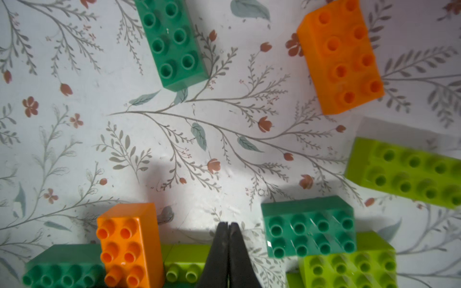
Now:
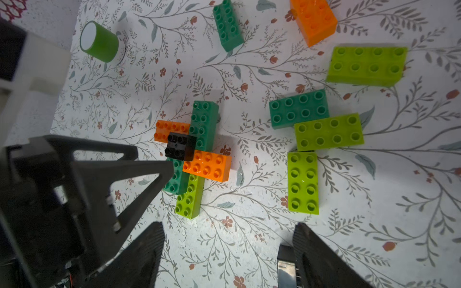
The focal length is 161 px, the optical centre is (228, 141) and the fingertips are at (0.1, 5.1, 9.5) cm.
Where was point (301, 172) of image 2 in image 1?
out of view
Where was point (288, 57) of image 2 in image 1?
[290, 126]
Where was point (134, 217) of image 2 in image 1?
out of view
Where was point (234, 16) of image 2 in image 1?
[186, 22]
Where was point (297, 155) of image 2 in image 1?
out of view
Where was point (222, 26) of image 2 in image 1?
[162, 45]
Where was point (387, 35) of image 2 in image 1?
[433, 118]
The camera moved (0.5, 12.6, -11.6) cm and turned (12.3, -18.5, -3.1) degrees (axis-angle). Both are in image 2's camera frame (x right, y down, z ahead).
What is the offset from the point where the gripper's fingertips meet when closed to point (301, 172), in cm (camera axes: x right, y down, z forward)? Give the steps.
Match in image 1: out of view, so can't triangulate
Depth by eye ≈ 18.4 cm
Right of the camera = (x - centre x) · depth / focal length = (301 - 228) · 18.4 / 161 = 8.3 cm
Down from the camera = (y - centre y) · depth / focal length = (172 - 141) · 18.4 / 161 = 3.5 cm
Offset = (right, down, depth) - fingertips = (8.3, 3.5, 18.4) - (0.1, 5.1, 9.5) = (8.2, -1.6, 8.9) cm
Between the fingers? no
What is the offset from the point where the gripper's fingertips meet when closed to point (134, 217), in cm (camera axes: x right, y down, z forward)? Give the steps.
Match in image 1: out of view, so can't triangulate
Depth by eye ≈ 12.5 cm
Right of the camera ≈ -7.3 cm
Down from the camera ≈ 5.5 cm
Offset = (right, down, depth) - fingertips = (-7.3, 5.5, 12.5) - (0.1, 5.1, 9.5) = (-7.4, 0.4, 3.0) cm
Between the fingers? no
